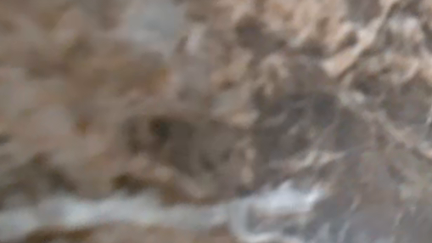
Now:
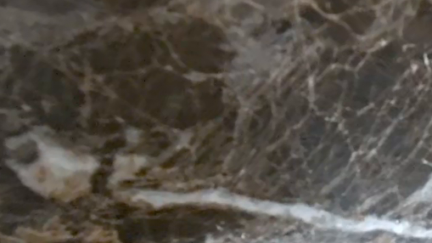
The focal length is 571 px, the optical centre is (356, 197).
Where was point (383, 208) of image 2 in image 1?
out of view
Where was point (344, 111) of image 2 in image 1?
out of view
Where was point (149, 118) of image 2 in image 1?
out of view
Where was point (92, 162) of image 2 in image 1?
out of view
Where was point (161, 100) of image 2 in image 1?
out of view
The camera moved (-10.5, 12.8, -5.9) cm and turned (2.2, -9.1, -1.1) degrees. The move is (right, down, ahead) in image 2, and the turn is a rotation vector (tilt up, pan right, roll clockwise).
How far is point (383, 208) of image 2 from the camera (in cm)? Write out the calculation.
Same point in image 1: out of view, so can't triangulate
Depth by eye: about 14.6 cm
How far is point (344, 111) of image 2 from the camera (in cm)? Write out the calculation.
Same point in image 1: out of view, so can't triangulate
Depth by eye: about 13.6 cm
